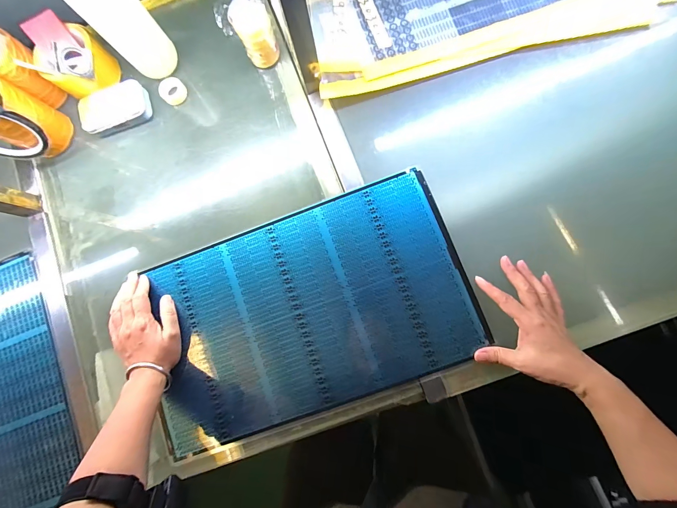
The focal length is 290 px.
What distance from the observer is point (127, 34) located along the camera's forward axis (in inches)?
16.66

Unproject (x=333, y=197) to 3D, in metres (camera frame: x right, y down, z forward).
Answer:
(-0.008, -0.086, 0.441)

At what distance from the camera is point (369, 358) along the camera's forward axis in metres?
0.406

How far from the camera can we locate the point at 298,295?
16.81 inches

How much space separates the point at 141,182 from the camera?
0.472 metres

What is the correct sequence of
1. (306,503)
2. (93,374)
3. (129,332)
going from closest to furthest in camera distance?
(129,332) < (93,374) < (306,503)

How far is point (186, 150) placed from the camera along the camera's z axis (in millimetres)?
474

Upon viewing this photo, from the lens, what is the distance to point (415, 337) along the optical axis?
404 mm

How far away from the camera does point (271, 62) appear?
0.471 metres

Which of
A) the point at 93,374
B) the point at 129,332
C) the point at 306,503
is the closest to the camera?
the point at 129,332

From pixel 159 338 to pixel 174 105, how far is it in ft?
1.236

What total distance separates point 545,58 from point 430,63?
18.0 centimetres

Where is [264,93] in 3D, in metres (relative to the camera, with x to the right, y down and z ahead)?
(-0.122, -0.266, 0.478)

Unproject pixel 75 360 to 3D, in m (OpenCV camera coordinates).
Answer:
(-0.411, 0.167, 0.452)

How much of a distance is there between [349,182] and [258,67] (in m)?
0.255

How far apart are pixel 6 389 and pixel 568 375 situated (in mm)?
789

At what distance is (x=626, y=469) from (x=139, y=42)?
807 millimetres

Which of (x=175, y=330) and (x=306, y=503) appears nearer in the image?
(x=175, y=330)

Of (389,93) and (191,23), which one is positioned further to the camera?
(191,23)

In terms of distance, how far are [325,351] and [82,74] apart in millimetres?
559

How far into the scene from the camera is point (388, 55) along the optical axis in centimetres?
45.8

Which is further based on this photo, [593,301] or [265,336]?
[593,301]

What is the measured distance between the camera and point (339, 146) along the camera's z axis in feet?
1.482
